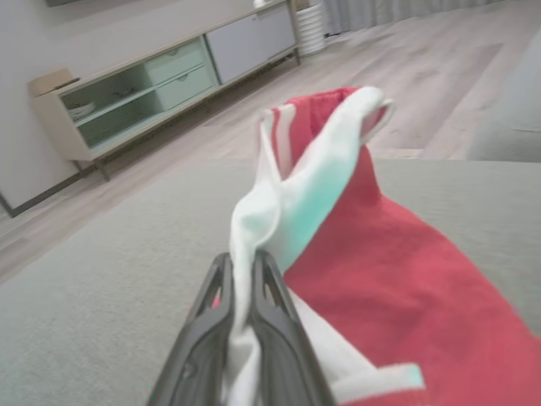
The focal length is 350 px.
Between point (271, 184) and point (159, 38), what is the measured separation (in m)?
2.55

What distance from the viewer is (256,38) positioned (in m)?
2.56

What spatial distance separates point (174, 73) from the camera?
6.926 ft

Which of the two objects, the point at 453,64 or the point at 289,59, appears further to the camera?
the point at 289,59

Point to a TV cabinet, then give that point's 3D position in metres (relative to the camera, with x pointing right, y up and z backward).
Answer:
(154, 86), at (-0.667, 0.662, -2.018)

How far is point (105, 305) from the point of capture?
28.9 centimetres

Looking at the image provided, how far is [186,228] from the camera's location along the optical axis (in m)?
0.36

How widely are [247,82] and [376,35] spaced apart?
1.13 meters

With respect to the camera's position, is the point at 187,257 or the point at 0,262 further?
the point at 0,262

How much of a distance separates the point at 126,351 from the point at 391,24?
12.173ft

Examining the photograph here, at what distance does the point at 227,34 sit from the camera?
235.8 cm

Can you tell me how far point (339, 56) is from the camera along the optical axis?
2.85 metres

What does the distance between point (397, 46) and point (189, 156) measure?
1.67 meters

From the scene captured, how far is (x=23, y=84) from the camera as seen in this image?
1.77 metres

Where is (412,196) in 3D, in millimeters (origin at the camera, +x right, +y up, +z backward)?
(115, 4, -299)

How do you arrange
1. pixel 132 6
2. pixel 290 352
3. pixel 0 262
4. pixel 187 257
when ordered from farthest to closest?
pixel 132 6 > pixel 0 262 > pixel 187 257 > pixel 290 352

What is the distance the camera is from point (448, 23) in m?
2.74

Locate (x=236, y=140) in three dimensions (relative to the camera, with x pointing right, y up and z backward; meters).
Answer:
(-0.178, 0.319, -1.825)
